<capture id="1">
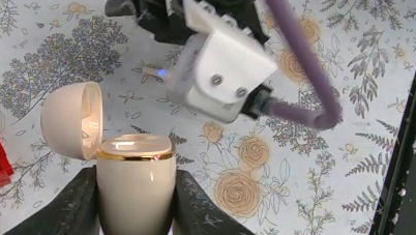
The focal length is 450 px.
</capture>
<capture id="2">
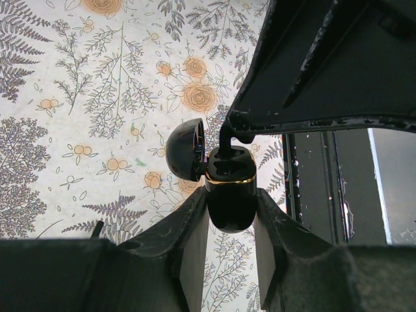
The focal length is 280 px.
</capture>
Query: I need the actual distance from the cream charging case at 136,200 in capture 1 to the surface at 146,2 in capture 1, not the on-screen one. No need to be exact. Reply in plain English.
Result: My estimate is 7 inches.
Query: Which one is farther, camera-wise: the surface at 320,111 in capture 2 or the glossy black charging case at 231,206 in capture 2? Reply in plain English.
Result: The glossy black charging case at 231,206 in capture 2 lies farther out.
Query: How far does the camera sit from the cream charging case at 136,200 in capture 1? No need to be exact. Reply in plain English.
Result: Somewhere near 5 inches.
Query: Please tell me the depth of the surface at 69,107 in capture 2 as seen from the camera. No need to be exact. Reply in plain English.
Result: Approximately 12 inches.
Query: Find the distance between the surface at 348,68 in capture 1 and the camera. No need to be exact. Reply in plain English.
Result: 18 inches from the camera.
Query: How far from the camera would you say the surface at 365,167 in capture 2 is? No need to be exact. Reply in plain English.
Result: Somewhere near 14 inches.
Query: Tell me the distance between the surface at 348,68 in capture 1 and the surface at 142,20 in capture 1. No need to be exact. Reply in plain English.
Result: About 10 inches apart.
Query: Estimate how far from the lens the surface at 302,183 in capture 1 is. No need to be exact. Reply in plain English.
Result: Close to 16 inches.
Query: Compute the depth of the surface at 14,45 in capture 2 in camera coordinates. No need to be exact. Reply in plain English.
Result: About 13 inches from the camera.
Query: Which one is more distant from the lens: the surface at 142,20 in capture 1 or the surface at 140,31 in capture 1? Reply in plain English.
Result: That would be the surface at 140,31 in capture 1.
